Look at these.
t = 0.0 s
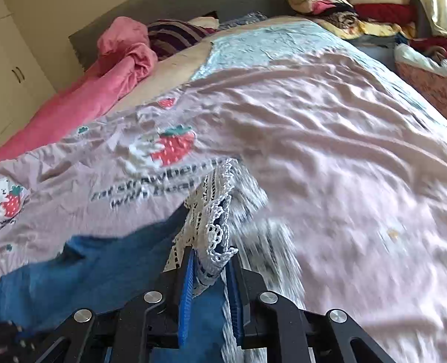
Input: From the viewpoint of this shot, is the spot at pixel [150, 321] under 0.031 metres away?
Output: No
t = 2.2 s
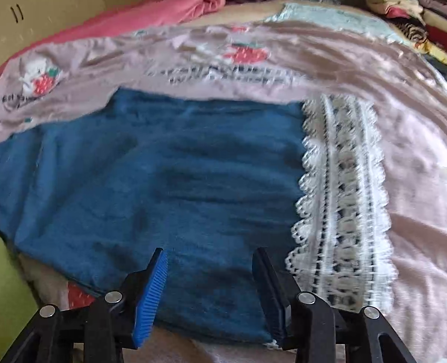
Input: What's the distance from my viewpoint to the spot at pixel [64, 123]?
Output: 0.258 metres
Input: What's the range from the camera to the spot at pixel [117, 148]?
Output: 0.212 metres
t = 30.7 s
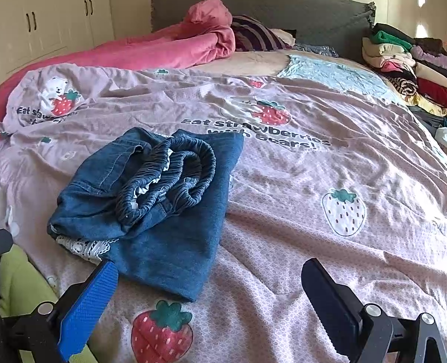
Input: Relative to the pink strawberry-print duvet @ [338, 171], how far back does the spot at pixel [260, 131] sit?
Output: 0.075 metres
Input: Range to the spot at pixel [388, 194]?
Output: 0.253 metres
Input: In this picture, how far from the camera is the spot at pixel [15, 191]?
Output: 0.277 metres
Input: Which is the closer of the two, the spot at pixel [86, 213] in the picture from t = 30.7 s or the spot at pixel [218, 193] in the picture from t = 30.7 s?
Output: The spot at pixel [86, 213] in the picture from t = 30.7 s
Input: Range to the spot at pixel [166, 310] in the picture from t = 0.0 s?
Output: 0.068 metres
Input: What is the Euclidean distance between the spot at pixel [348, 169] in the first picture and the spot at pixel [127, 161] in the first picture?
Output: 0.375 metres
